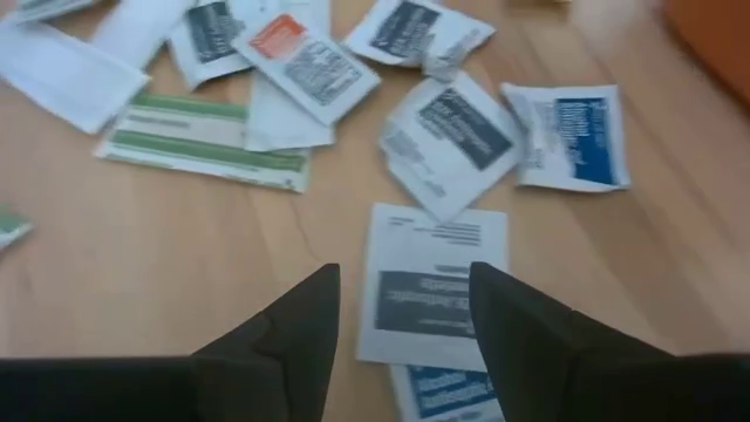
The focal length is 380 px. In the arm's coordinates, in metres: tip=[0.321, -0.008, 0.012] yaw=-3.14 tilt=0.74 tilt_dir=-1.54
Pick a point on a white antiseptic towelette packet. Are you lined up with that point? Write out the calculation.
White antiseptic towelette packet: at (423, 251)
Where the gripper would land, going straight down: (404, 292)
Offset right in the image ≈ 0.007 m
Offset up in the image ≈ 0.015 m
Image right, in the arm's axes = (cos(yaw), sin(yaw)) = (cos(-3.14), sin(-3.14)) = (-1.000, -0.002)
Image up, in the arm's axes = (-sin(yaw), cos(yaw)) = (0.002, -1.000)
Move = offset right * image right + offset up * image up = 0.007 * (-1.000, -0.002) + 0.015 * (0.002, -1.000) = (-0.007, -0.015) m
Goal = tip + move = (0.321, -0.008) + (-0.007, -0.015) = (0.314, -0.023) m
Distance to move = sqrt((-0.007)^2 + (-0.015)^2) = 0.017 m
Lined up (within 0.02 m)? 0.017 < 0.02, so yes
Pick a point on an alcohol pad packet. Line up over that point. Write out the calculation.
Alcohol pad packet: at (319, 74)
Where the gripper would land, going straight down: (404, 292)
Offset right in the image ≈ -0.033 m
Offset up in the image ≈ 0.090 m
Image right, in the arm's axes = (cos(yaw), sin(yaw)) = (cos(-3.14), sin(-3.14)) = (-1.000, -0.002)
Image up, in the arm's axes = (-sin(yaw), cos(yaw)) = (0.002, -1.000)
Move = offset right * image right + offset up * image up = -0.033 * (-1.000, -0.002) + 0.090 * (0.002, -1.000) = (0.033, -0.090) m
Goal = tip + move = (0.321, -0.008) + (0.033, -0.090) = (0.354, -0.098) m
Distance to move = sqrt(0.033^2 + (-0.090)^2) = 0.096 m
Already lined up (within 0.02 m)? 0.096 >= 0.02, so no
